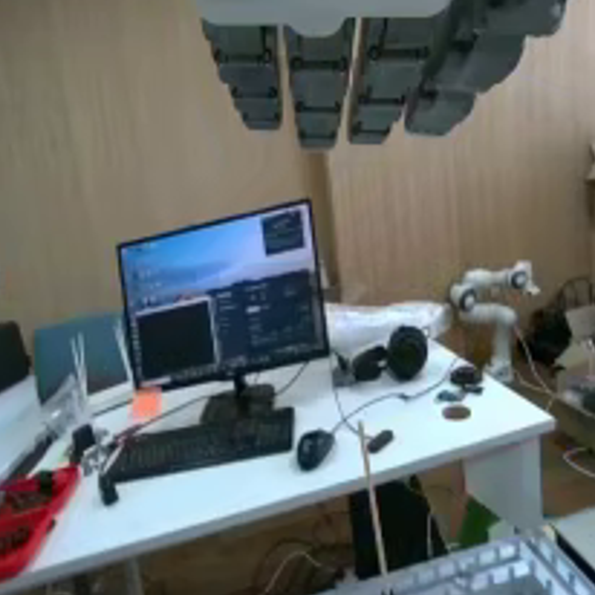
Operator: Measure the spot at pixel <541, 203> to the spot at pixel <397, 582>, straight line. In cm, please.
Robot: approx. 302 cm
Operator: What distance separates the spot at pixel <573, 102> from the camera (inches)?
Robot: approx. 110 in
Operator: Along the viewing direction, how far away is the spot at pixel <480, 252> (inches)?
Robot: approx. 112 in
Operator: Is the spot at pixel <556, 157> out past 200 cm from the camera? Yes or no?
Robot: yes
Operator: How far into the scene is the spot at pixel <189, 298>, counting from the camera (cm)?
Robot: approx. 106 cm
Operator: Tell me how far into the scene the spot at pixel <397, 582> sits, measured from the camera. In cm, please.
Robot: approx. 44 cm
